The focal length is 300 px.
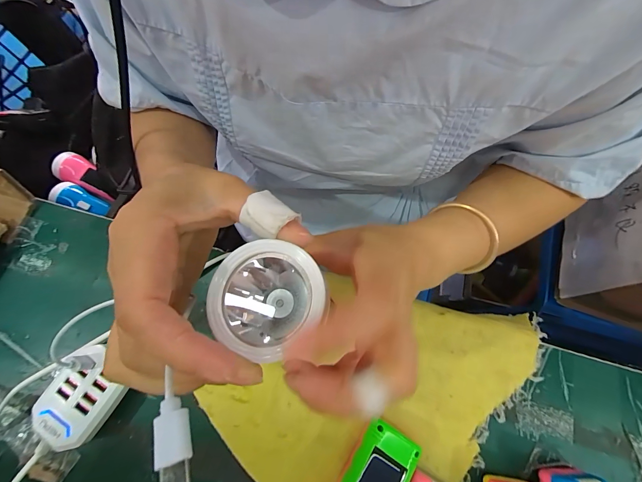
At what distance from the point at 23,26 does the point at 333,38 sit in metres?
0.709

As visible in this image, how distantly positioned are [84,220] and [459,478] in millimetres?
421

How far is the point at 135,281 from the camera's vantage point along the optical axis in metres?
0.110

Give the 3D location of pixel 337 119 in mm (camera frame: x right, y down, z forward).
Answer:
(12, -82, 206)

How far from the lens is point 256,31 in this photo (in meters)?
0.159

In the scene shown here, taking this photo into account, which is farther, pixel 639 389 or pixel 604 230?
pixel 604 230

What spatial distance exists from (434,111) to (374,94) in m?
0.040

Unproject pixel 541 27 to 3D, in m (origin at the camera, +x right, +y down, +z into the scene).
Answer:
(0.107, -0.104, 0.147)

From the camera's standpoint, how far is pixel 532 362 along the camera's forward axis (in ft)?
0.895

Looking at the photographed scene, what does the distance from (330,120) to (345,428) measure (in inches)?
9.58

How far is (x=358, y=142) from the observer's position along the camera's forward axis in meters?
0.225

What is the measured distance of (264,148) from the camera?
0.877 feet

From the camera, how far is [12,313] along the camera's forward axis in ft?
0.943

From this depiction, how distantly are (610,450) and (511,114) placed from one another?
0.289 m

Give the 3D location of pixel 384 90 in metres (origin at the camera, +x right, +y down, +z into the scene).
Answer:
(0.039, -0.092, 0.185)

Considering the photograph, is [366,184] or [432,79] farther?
[366,184]

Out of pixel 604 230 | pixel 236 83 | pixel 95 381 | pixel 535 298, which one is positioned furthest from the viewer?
pixel 535 298

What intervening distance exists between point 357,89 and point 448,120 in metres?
0.064

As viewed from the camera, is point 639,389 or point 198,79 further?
point 639,389

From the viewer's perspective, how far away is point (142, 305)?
4.20 inches

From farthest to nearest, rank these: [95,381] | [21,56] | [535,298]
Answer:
1. [21,56]
2. [535,298]
3. [95,381]

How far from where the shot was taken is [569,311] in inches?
18.84

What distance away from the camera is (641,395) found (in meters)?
0.268
